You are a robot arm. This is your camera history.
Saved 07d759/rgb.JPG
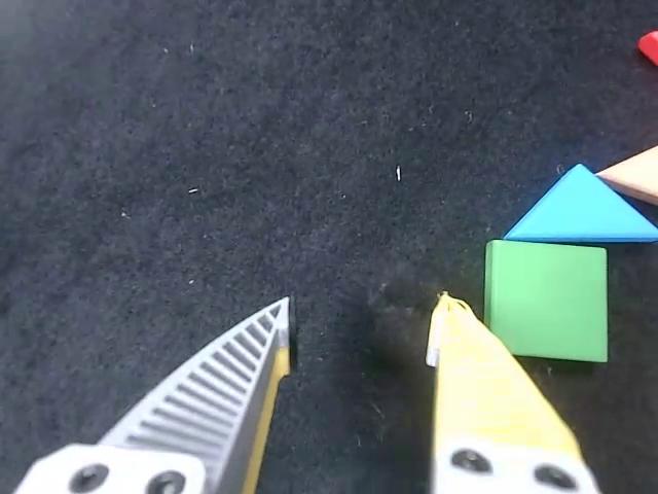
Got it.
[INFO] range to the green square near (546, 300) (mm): 146
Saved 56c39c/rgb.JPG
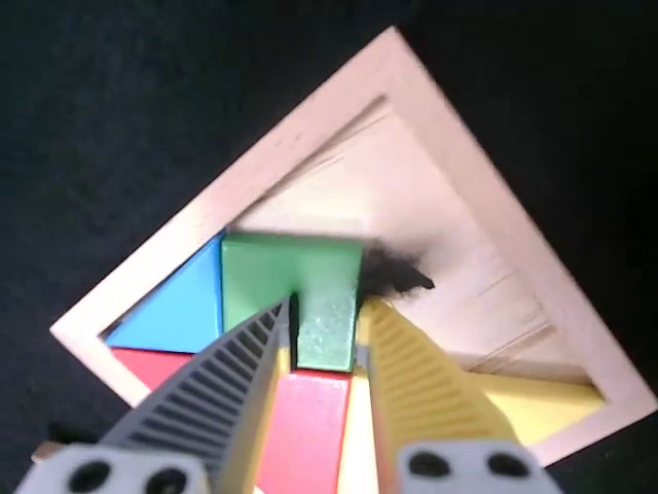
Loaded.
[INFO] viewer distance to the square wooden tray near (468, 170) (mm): 102
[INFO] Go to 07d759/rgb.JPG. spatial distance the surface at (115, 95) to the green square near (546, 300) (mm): 156
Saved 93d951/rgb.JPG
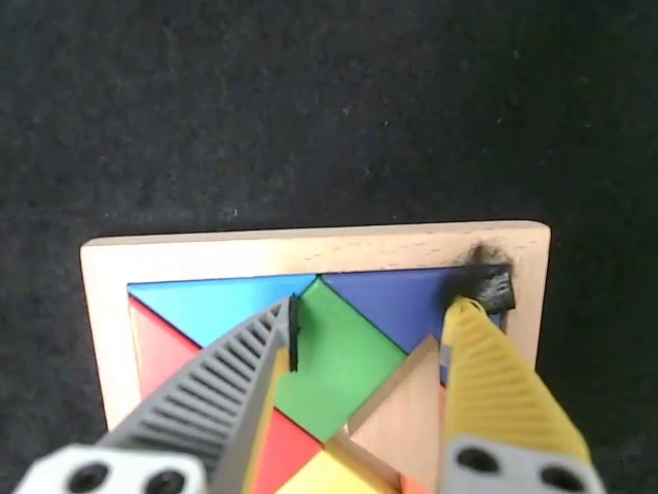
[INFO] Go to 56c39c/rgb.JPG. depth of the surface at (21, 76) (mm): 107
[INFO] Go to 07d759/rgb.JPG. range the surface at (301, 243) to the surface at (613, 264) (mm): 103
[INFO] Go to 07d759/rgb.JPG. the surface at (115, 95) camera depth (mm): 160
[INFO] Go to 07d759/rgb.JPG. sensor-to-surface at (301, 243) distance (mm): 156
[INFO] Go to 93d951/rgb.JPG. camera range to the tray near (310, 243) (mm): 117
